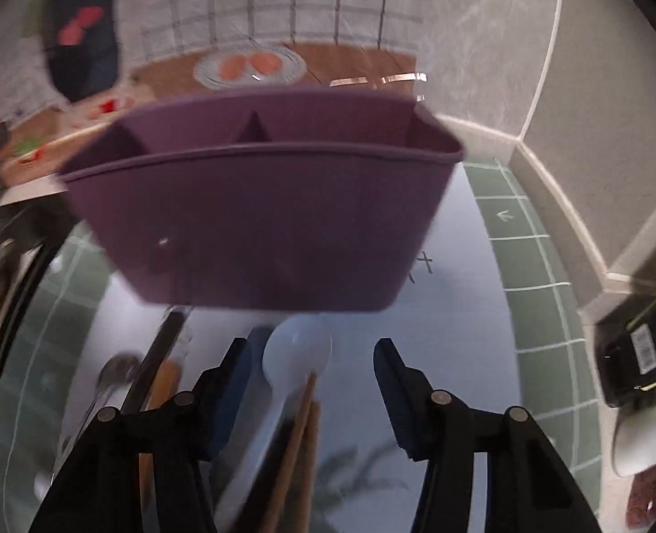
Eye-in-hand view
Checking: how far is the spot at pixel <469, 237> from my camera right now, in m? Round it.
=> Maybe 0.20 meters.
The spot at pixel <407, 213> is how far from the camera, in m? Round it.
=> The camera is 0.11 meters from the spot at pixel <407, 213>.
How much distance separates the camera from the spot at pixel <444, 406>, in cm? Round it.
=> The camera is 7 centimeters from the spot at pixel <444, 406>.
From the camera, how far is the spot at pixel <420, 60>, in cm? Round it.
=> Estimated at 21 centimeters.
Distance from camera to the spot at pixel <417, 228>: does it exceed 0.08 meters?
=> yes
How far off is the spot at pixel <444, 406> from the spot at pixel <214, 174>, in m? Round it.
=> I get 0.11 meters.
